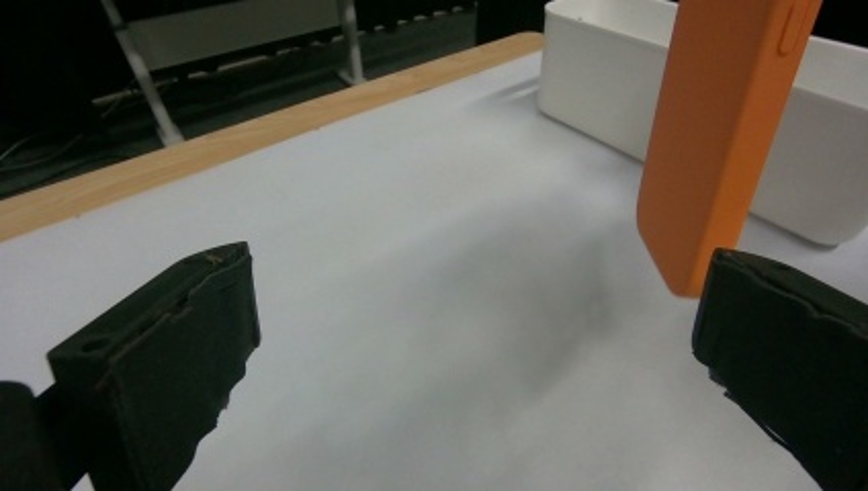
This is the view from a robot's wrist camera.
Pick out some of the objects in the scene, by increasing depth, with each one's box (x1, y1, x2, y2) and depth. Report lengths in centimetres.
orange rectangular box: [637, 0, 821, 297], 14.1 cm
white plastic bin: [538, 0, 868, 246], 34.4 cm

